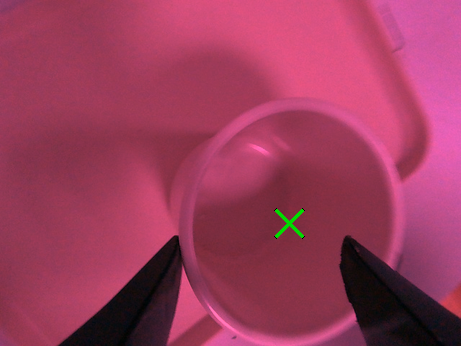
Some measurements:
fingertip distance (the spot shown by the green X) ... 0.089 m
